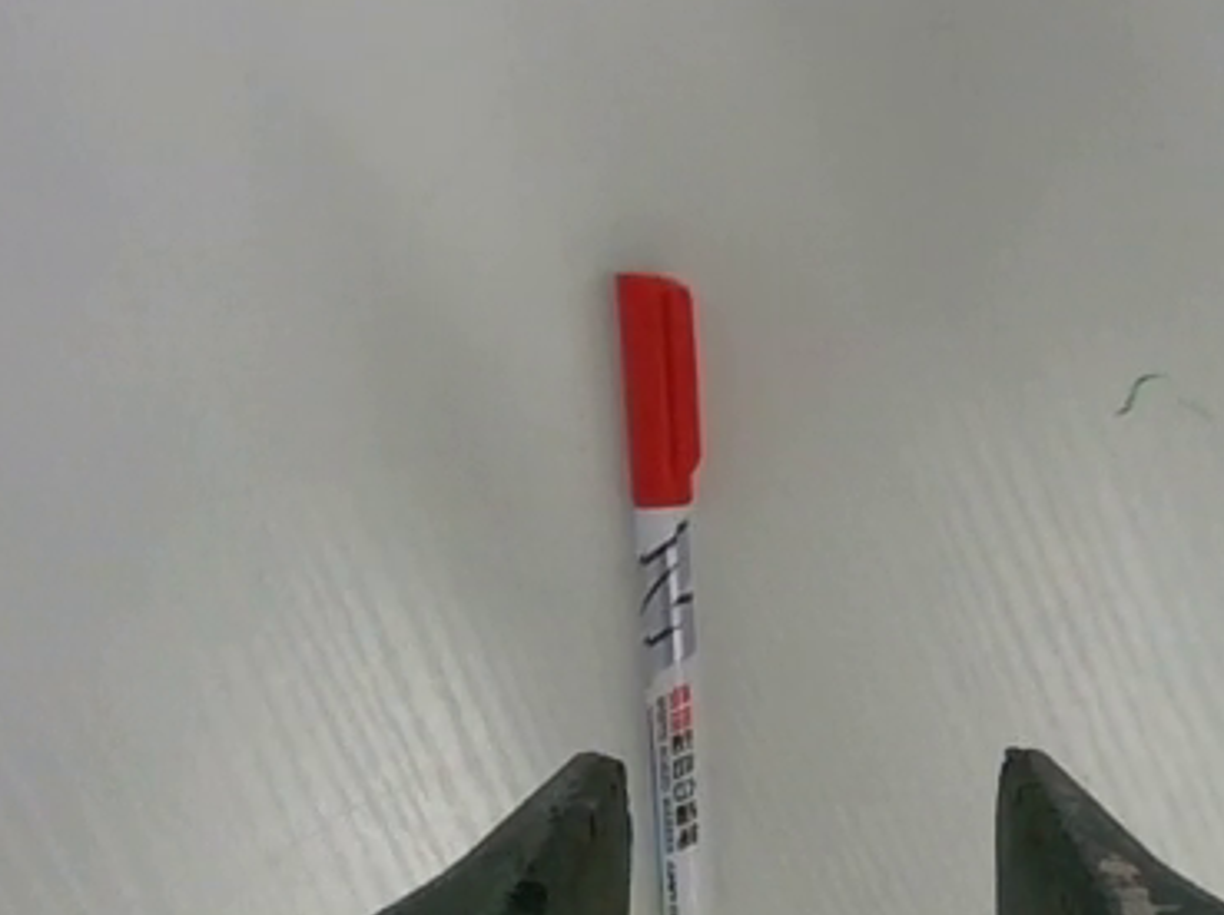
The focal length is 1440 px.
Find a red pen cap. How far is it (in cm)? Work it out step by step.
Pixel: (655, 300)
Endpoints: (651, 277), (671, 505)
Span in pixels = √((671 - 651)² + (505 - 277)²) = 229 px
True span ≈ 4.0 cm
Depth = focal length × true span / span in pixels = 1440 × 4.0 / 229 = 25.2 cm
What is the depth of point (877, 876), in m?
0.27
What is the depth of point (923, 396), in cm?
26.5
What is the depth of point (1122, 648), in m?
0.28
